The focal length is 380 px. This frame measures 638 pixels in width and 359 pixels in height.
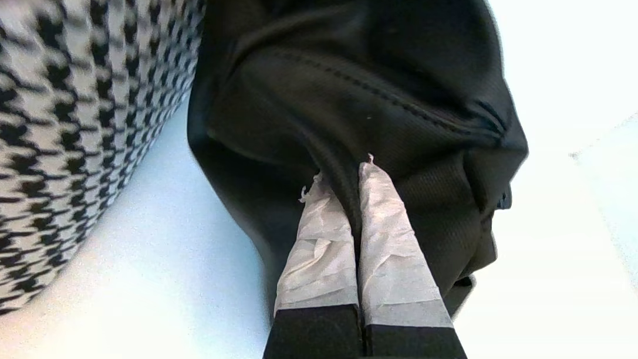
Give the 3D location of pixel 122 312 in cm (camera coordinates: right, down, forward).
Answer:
(-14.7, 10.0, 27.7)

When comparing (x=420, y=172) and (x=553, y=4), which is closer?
(x=420, y=172)

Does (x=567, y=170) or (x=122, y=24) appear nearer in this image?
(x=122, y=24)

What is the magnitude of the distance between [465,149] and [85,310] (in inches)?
10.98

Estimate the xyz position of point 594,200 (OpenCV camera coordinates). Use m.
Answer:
(0.453, 0.035, 0.632)

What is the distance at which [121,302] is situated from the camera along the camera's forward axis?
0.921ft

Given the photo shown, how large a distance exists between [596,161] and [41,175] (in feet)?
2.50

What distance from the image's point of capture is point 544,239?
53.9 cm

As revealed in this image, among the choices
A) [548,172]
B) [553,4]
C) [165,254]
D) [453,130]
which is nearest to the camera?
[453,130]

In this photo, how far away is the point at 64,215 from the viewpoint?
0.23m

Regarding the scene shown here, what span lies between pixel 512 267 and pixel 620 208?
25.6cm

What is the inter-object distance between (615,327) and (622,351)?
33 mm

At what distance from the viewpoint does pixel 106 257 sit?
297mm

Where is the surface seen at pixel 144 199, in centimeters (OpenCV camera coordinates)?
(-15.8, 1.8, 33.9)

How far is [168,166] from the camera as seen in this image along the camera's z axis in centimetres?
36.8

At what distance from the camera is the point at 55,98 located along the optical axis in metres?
0.16

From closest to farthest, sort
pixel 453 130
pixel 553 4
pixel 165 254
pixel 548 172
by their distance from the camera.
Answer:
pixel 453 130
pixel 165 254
pixel 553 4
pixel 548 172

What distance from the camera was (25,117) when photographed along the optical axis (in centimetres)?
15.1

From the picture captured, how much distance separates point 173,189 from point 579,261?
1.793 feet

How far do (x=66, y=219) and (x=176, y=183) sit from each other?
129mm

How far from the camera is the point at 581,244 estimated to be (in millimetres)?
568

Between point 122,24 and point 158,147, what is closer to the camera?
point 122,24

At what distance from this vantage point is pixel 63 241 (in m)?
0.25
